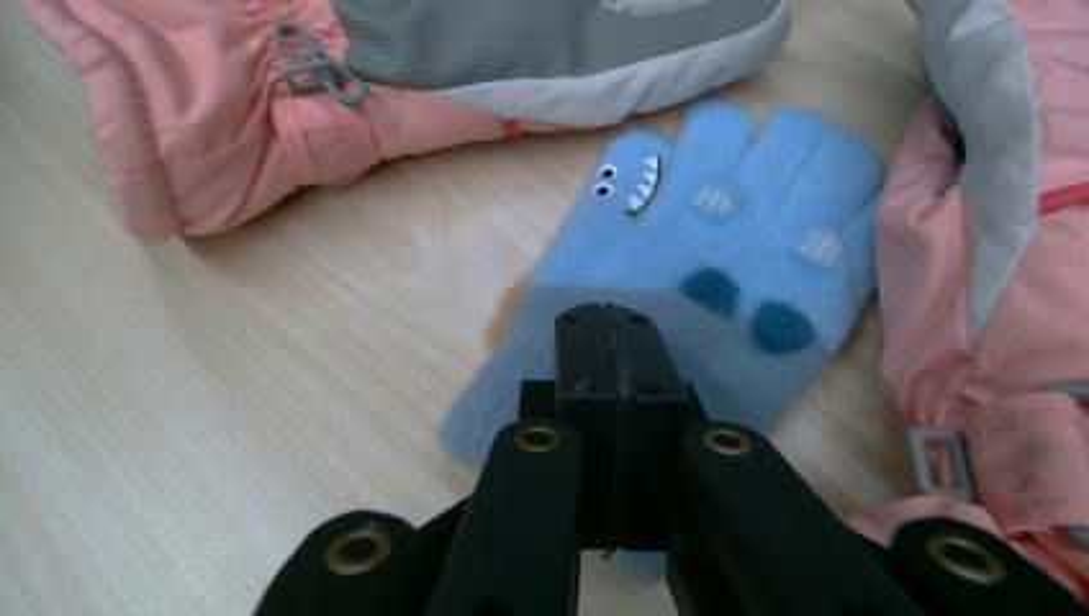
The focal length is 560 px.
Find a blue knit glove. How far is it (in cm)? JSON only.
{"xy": [717, 275], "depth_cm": 13.5}
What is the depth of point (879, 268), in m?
0.13
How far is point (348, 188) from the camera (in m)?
0.16
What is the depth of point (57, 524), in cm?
12.5
